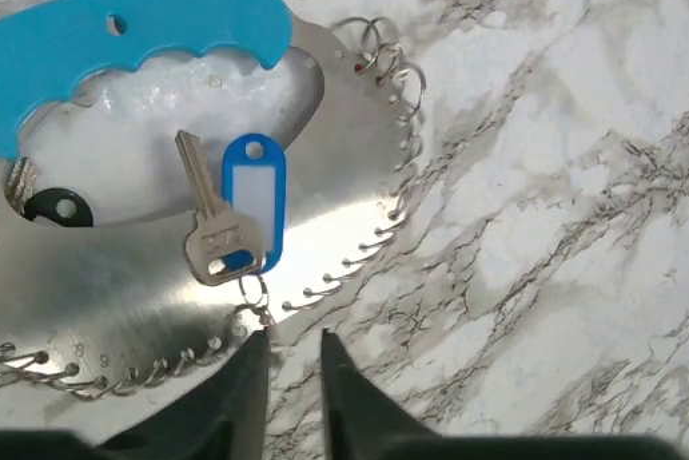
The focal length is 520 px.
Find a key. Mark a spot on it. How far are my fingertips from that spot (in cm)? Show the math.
Where the fingertips would meet: at (294, 343), depth: about 14.9 cm
Key: at (226, 232), depth: about 19.4 cm
Ahead = object depth - fingertip depth = 19.4 - 14.9 = 4.5 cm
Right of the fingertips: about -2.7 cm
Down from the fingertips: about -3.6 cm
Straight-line distance = sqrt(ahead^2 + right^2 + down^2) = sqrt(4.5^2 + (-2.7)^2 + (-3.6)^2) = 6.4 cm
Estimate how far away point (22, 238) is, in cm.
17.4
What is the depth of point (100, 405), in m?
0.200
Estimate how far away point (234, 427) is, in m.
0.081
